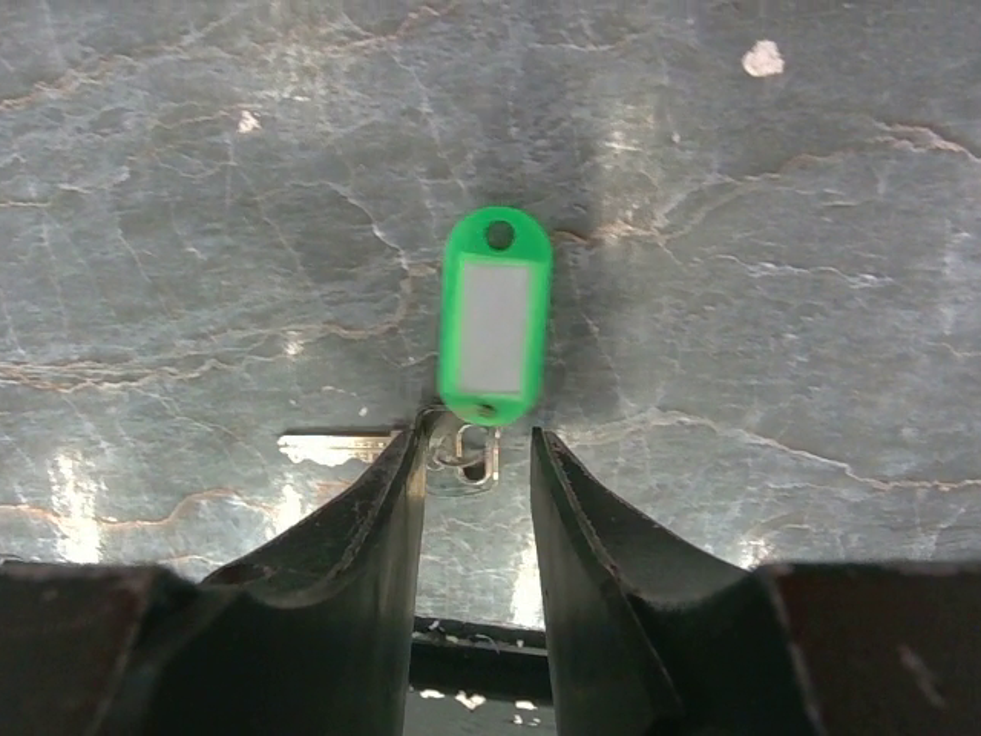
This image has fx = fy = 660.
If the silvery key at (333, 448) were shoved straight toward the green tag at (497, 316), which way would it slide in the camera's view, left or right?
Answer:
Right
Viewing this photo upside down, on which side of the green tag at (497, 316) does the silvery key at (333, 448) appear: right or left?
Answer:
Right
